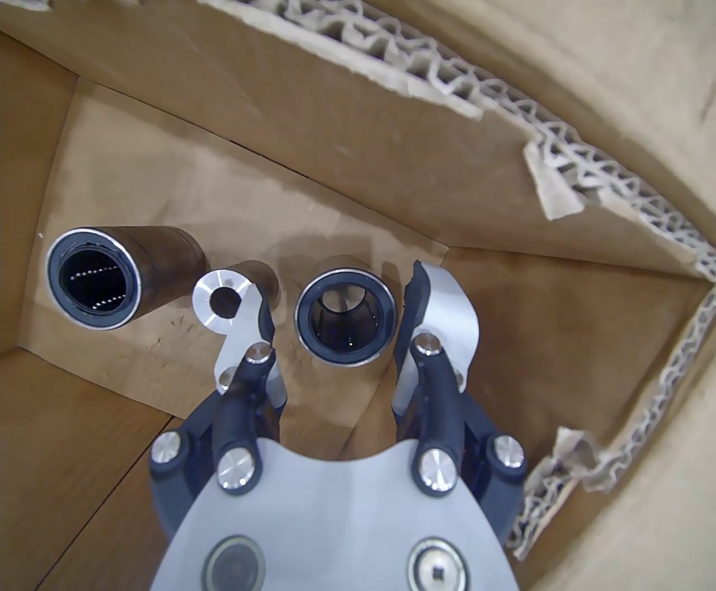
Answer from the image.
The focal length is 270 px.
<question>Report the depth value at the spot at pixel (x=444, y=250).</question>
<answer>about 7.7 in</answer>
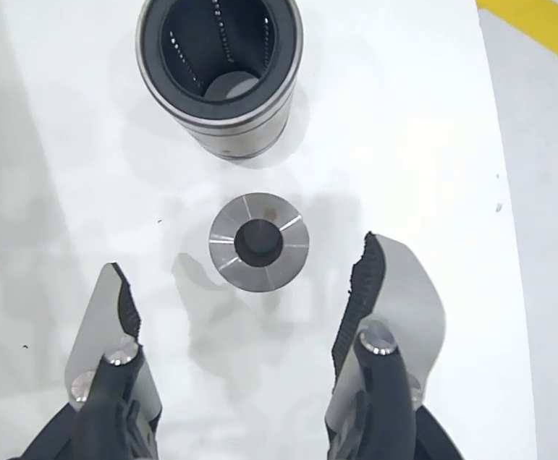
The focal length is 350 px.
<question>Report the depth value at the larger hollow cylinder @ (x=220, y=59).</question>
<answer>about 6.2 in</answer>
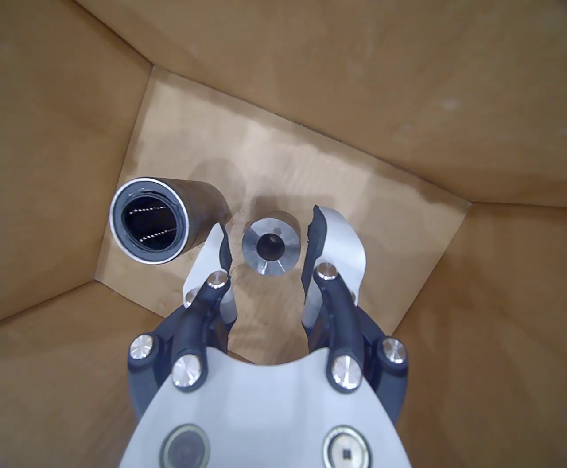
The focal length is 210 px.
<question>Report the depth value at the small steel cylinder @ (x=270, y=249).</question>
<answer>about 5.4 in</answer>
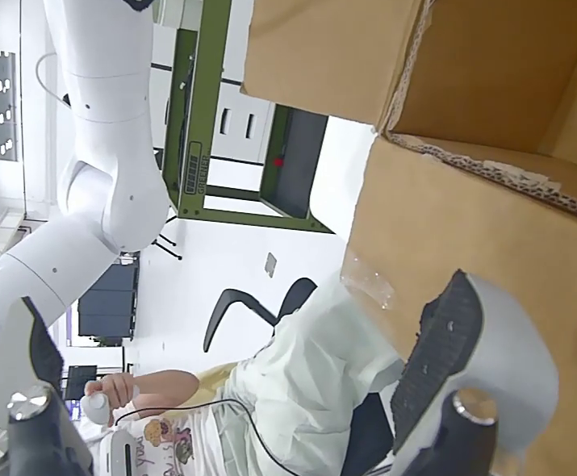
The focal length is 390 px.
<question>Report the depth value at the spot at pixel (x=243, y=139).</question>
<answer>about 74.8 in</answer>
